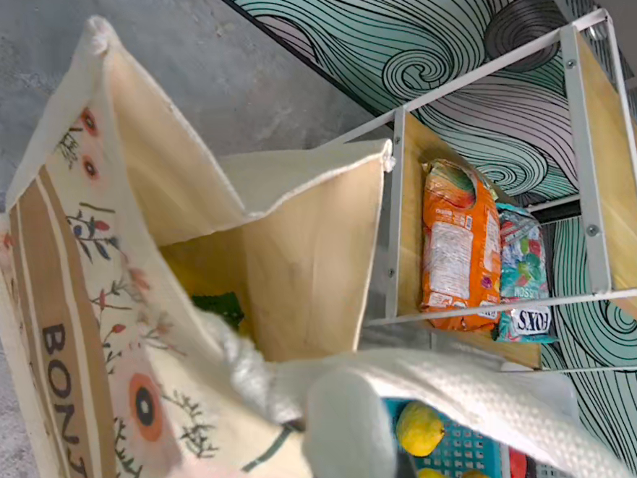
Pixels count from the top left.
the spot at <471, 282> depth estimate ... 47.0 centimetres
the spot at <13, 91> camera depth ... 39.4 centimetres
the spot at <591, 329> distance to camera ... 88.1 centimetres
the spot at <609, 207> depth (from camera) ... 31.1 centimetres
